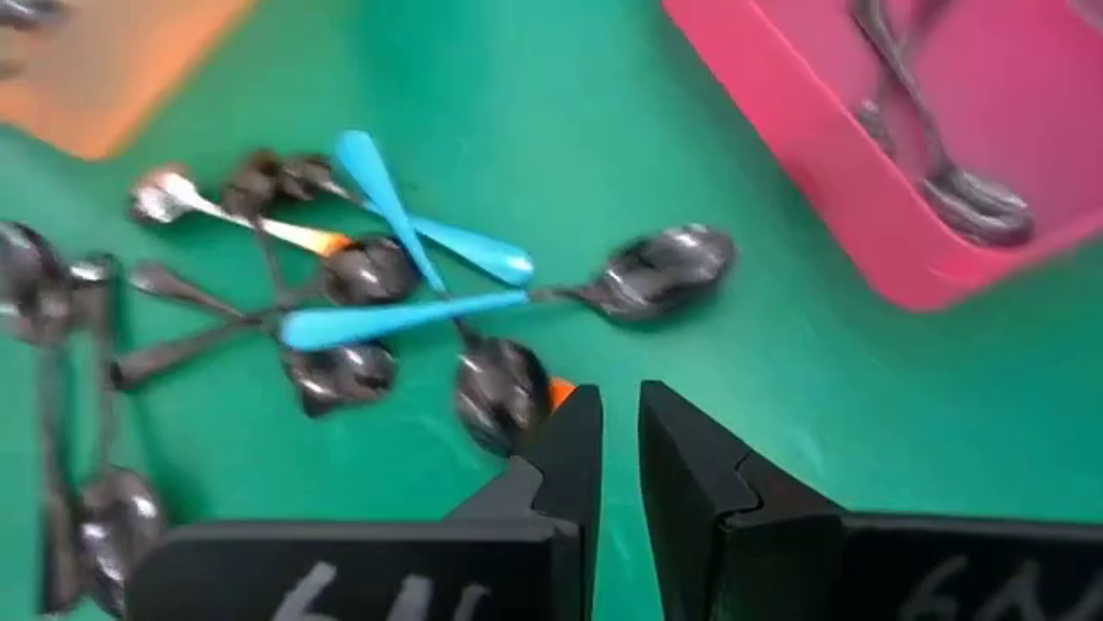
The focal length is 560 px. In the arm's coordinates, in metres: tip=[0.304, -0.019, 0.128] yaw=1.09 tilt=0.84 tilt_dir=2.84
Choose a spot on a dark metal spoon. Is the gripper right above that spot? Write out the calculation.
Dark metal spoon: at (983, 209)
Spot straight below the gripper: (645, 503)
Gap right in the image ~ 0.151 m
Gap up in the image ~ 0.115 m
Image right, in the arm's axes = (cos(yaw), sin(yaw)) = (cos(1.09), sin(1.09)) = (0.462, 0.887)
Image up, in the arm's axes = (-sin(yaw), cos(yaw)) = (-0.887, 0.462)
Move = gap right * image right + gap up * image up = 0.151 * (0.462, 0.887) + 0.115 * (-0.887, 0.462) = (-0.032, 0.187) m
Target = tip + move = (0.304, -0.019) + (-0.032, 0.187) = (0.272, 0.168) m
Distance to move = sqrt((-0.032)**2 + 0.187**2) = 0.190 m
Lined up (within 0.02 m)? 0.190 >= 0.02, so no
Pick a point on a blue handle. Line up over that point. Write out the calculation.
Blue handle: at (319, 328)
Spot straight below the gripper: (645, 503)
Gap right in the image ~ -0.138 m
Gap up in the image ~ 0.072 m
Image right, in the arm's axes = (cos(yaw), sin(yaw)) = (cos(1.09), sin(1.09)) = (0.462, 0.887)
Image up, in the arm's axes = (-sin(yaw), cos(yaw)) = (-0.887, 0.462)
Move = gap right * image right + gap up * image up = -0.138 * (0.462, 0.887) + 0.072 * (-0.887, 0.462) = (-0.128, -0.089) m
Target = tip + move = (0.304, -0.019) + (-0.128, -0.089) = (0.176, -0.108) m
Distance to move = sqrt((-0.128)**2 + (-0.089)**2) = 0.156 m
Lined up before the move (within 0.02 m)? 0.156 >= 0.02, so no
